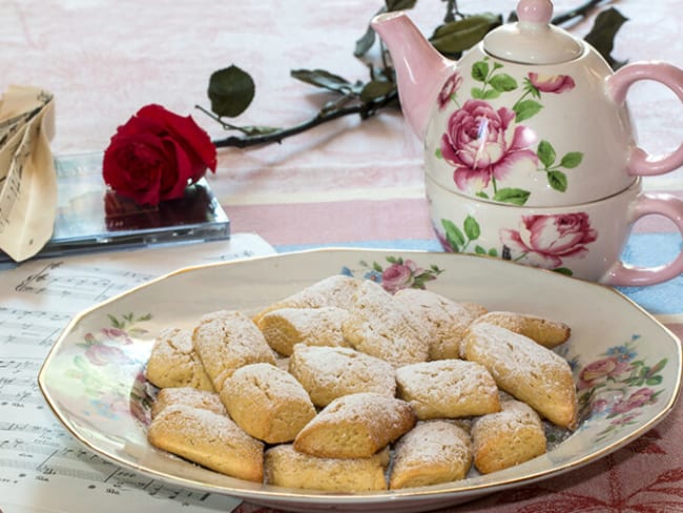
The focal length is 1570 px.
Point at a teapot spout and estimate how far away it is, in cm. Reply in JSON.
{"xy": [413, 67], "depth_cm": 93.5}
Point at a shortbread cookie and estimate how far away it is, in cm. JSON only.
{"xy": [325, 471], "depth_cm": 72.2}
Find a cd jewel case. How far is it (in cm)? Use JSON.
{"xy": [122, 214], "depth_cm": 104.6}
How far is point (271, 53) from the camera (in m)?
1.366
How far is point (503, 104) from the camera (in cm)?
88.1
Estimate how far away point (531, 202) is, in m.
0.887
